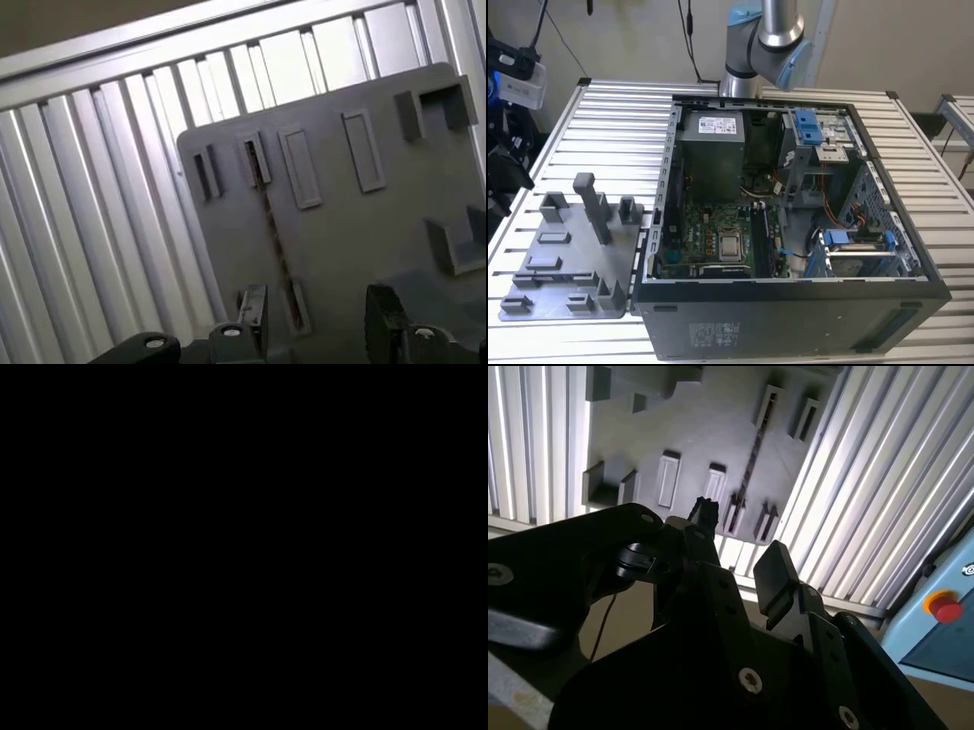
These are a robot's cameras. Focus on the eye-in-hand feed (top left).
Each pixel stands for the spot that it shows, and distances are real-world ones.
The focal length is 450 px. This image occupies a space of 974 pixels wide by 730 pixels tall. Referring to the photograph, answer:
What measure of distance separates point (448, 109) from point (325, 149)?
9.1 centimetres

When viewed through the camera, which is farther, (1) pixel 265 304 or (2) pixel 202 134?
(2) pixel 202 134

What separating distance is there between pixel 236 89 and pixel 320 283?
0.15 metres

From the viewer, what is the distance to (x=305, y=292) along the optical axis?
329 mm

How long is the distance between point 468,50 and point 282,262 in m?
0.21

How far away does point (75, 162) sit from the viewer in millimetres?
339

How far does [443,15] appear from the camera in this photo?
313 millimetres

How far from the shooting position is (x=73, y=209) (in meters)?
0.34

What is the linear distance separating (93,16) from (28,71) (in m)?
0.82

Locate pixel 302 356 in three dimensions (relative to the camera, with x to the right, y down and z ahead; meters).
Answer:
(0.045, 0.131, 0.335)

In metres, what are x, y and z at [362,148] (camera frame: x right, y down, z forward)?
(0.084, -0.024, 0.310)

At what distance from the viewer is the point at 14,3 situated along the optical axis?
3.572 ft

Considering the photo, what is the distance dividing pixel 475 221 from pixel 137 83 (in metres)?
0.26

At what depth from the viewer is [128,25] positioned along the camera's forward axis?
0.33 m

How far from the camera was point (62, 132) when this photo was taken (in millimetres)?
338

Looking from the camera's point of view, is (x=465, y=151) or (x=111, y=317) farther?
(x=111, y=317)

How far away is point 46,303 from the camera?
13.77 inches

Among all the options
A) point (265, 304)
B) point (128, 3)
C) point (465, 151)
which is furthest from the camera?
point (128, 3)

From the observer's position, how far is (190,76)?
0.33 m

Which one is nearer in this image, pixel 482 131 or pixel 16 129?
pixel 482 131

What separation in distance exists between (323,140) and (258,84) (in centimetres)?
6.3

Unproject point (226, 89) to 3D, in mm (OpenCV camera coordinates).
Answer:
(-11, -67, 327)

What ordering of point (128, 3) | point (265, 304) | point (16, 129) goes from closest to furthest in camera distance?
point (265, 304)
point (16, 129)
point (128, 3)
